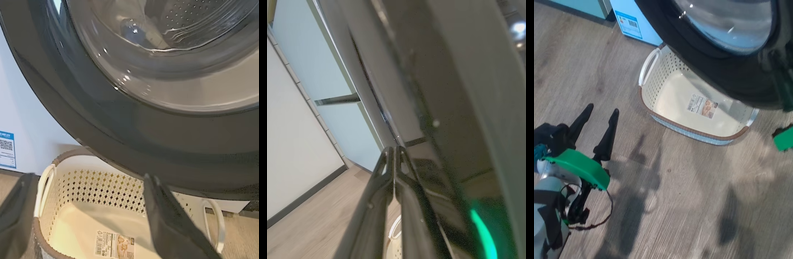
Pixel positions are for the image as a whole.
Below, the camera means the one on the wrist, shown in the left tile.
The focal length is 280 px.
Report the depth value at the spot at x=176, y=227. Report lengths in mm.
Around 75 millimeters.
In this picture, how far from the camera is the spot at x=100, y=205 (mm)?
Looks like 586 millimeters.
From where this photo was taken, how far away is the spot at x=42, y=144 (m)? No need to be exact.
Depth: 0.53 meters.
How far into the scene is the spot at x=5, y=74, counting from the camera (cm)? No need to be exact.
Roughly 43 centimeters.
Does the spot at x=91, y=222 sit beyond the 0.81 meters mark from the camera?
No.
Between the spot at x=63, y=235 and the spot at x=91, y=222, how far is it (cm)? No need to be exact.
Somewhere around 7 centimeters.
